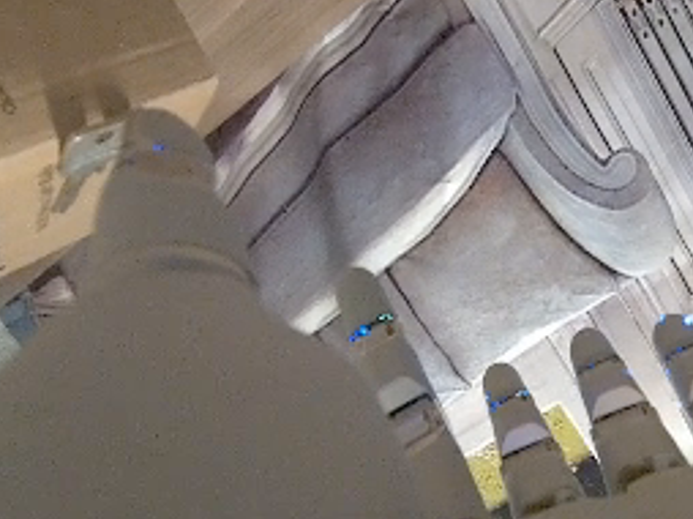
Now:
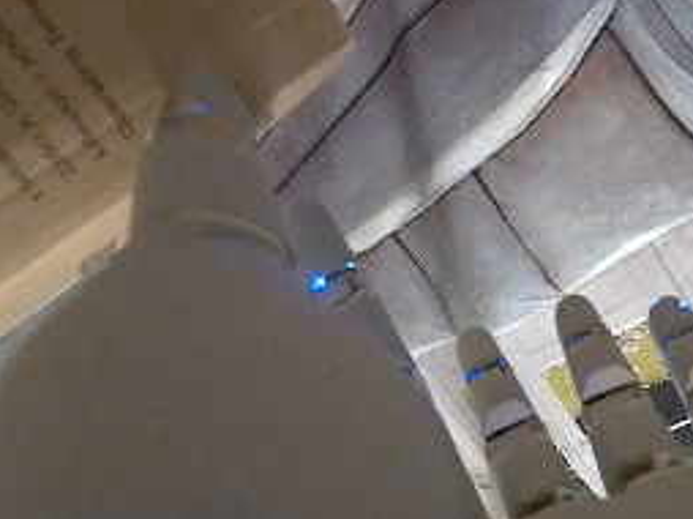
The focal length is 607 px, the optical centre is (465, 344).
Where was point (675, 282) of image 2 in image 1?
[570, 375]
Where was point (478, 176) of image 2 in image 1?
[390, 274]
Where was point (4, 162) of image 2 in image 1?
out of view
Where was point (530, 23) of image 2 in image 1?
[433, 143]
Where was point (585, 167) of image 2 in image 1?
[484, 268]
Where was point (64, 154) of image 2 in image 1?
out of view
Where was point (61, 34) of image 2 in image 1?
out of view
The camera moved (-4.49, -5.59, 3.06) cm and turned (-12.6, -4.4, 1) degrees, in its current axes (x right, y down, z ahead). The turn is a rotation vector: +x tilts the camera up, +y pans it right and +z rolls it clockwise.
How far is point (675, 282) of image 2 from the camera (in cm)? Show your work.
In image 1: (570, 375)
Lens distortion: small
With the camera's turn undone = (570, 375) rotated by (12.6, 4.4, -1) degrees = (620, 238)
Parallax in x = 620 - 675 = -55 px
Pixels from centre = 620 - 465 = 155 px
Depth = (focal length * move right - pixels from centre * move ahead) / parallax = (607 * (-4.49) - 155 * 3.06) / (-55) = (-2725.43 - 474.3) / (-55) = -3199.73 / (-55) = 58.2 cm
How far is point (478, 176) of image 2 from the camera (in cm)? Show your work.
In image 1: (390, 274)
Lens distortion: small, but non-square pixels can throw off triangulation
Estimated depth ≈ 58.1 cm
